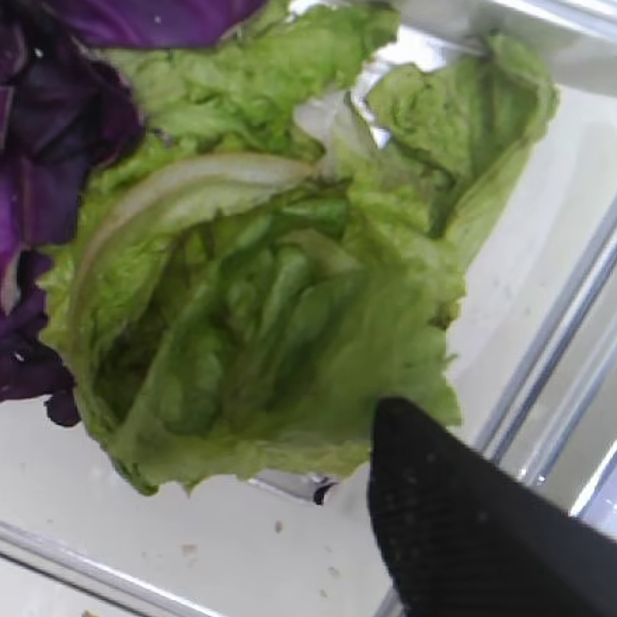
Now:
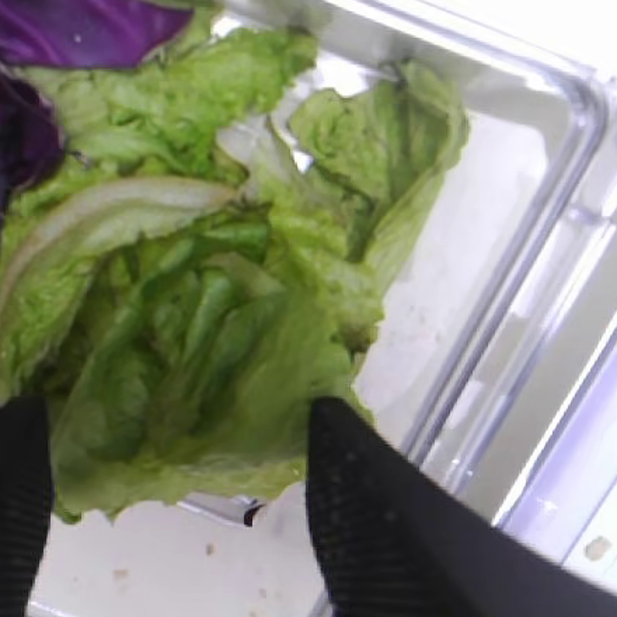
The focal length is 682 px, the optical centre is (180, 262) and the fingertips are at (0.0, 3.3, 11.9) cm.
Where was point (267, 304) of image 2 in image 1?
[345, 282]
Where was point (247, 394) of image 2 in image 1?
[331, 372]
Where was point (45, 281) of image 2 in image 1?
[123, 258]
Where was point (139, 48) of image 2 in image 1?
[218, 27]
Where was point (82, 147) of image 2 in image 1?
[162, 125]
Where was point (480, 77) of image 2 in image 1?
[572, 47]
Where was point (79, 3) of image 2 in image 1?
out of view
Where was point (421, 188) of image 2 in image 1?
[507, 161]
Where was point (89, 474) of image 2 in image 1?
[166, 447]
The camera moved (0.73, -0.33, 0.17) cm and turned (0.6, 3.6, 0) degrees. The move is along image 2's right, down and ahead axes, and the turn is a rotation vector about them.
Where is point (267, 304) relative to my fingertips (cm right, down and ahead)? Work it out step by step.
In image 1: (345, 282)
Lens distortion: small
With the camera's turn undone = (345, 282) rotated by (-0.6, -3.6, 0) degrees = (300, 289)
Parallax in x = 300 - 267 = 33 px
Pixels from centre = 300 - 180 = 120 px
Depth = (focal length · move right - pixels from centre · move ahead) / parallax = (682 · 0.73 - 120 · 0.17) / 33 = (497.86 - 20.4) / 33 = 477.46 / 33 = 14.5 cm
Right of the camera = (x - centre x) · depth / focal length = (267 - 180) · 14.5 / 682 = 1.8 cm
Down from the camera = (y - centre y) · depth / focal length = (304 - 262) · 14.5 / 682 = 0.9 cm
Offset = (right, down, depth) - fingertips = (1.8, 0.9, 14.5) - (0.0, 3.3, 11.9) = (1.8, -2.4, 2.6) cm
Would the fingertips close on that exact spot? no
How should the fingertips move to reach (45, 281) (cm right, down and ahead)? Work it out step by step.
In image 1: (123, 258)
Lens distortion: small
With the camera's turn undone = (123, 258) rotated by (-0.6, -3.6, 0) degrees = (80, 265)
Parallax in x = 80 - 45 = 35 px
Pixels from centre = 80 - 180 = -100 px
Depth = (focal length · move right - pixels from centre · move ahead) / parallax = (682 · 0.73 - (-100) · 0.17) / 35 = (497.86 - (-17)) / 35 = 514.86 / 35 = 14.7 cm
Right of the camera = (x - centre x) · depth / focal length = (45 - 180) · 14.7 / 682 = -2.9 cm
Down from the camera = (y - centre y) · depth / focal length = (281 - 262) · 14.7 / 682 = 0.4 cm
Offset = (right, down, depth) - fingertips = (-2.9, 0.4, 14.7) - (0.0, 3.3, 11.9) = (-2.9, -2.9, 2.8) cm
Would the fingertips close on that exact spot? no
